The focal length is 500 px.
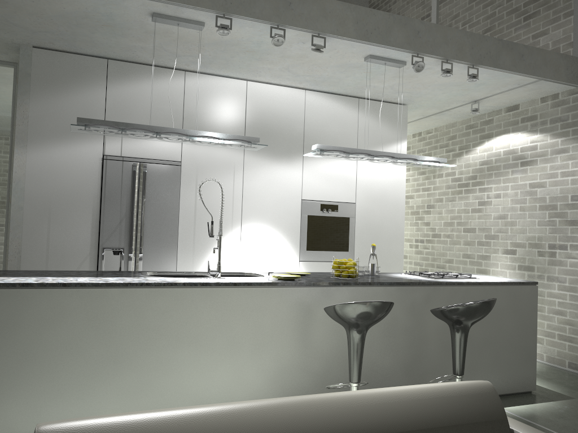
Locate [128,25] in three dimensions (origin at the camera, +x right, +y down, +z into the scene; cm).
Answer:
(-133, -158, 413)

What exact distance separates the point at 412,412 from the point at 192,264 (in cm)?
359

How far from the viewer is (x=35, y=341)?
9.68ft

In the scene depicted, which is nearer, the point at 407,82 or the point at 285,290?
the point at 285,290

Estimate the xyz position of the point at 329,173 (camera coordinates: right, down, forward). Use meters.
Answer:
(0.48, -0.50, 5.83)

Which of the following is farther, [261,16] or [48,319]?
[261,16]

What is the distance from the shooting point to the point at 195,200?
523 cm

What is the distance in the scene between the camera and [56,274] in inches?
137

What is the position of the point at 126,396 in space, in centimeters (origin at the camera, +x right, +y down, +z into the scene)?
(-102, 113, 313)

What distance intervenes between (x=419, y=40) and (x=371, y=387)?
303 cm

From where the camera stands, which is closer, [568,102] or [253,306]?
[253,306]

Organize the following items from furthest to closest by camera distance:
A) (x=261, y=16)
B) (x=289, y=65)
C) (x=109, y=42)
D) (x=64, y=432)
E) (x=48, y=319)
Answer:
(x=289, y=65)
(x=109, y=42)
(x=261, y=16)
(x=48, y=319)
(x=64, y=432)

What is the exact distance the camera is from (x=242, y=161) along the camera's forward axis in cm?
543

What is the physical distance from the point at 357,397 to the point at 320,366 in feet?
5.83

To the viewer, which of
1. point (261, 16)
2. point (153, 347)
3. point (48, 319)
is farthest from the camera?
point (261, 16)

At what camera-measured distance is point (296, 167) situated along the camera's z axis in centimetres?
567

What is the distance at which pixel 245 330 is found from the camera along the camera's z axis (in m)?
3.43

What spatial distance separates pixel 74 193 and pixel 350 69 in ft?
9.74

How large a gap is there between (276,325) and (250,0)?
8.19ft

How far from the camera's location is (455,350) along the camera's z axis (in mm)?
3515

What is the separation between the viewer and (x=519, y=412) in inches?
153

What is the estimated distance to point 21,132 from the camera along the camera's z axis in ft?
15.2

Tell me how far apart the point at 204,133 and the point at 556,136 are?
3937 millimetres
